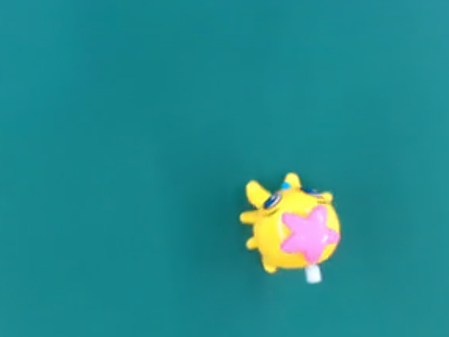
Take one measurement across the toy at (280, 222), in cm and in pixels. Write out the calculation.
Real size ≈ 5.8 cm
Edges: (243, 213), (340, 238)
Size in the image = √((340 − 243)² + (238 − 213)²) = 100 px
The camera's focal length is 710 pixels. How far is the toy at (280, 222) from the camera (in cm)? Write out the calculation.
Distance = focal length × real size ÷ size in the image = 710 × 5.8 ÷ 100 = 41.2 cm
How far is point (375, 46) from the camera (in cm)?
42.7
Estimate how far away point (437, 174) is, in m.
0.428
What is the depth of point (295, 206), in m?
0.409
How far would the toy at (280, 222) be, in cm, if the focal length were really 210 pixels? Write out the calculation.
Distance = focal length × real size ÷ size in the image = 210 × 5.8 ÷ 100 = 12.2 cm
